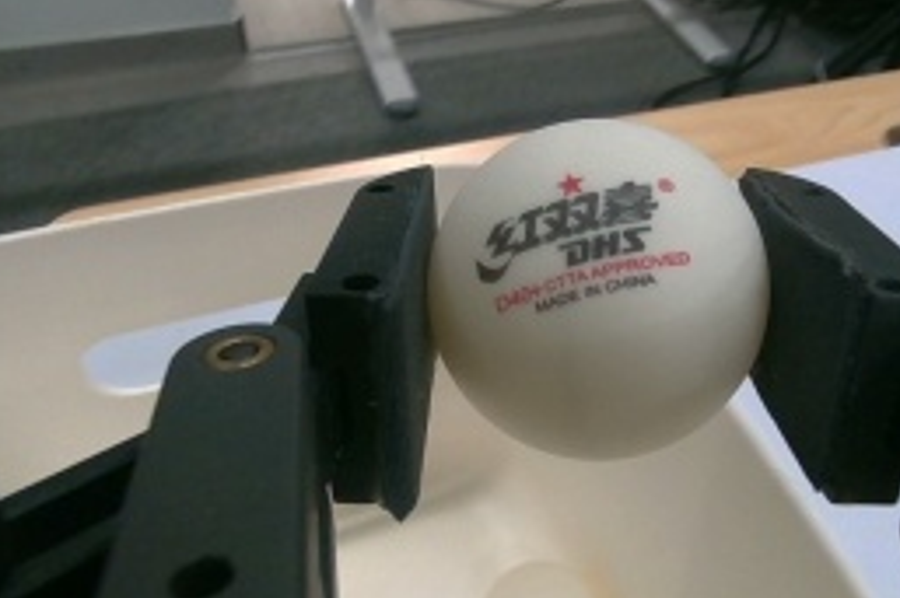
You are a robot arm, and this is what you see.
**Starting from the centre of the picture, which direction leads toward the white table tennis ball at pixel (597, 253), left or right?
[a] left [b] right**
b

**If the goal is to get the white table tennis ball farther from the photo's vertical midline, should I tap its right or left side?
[a] left [b] right**
a

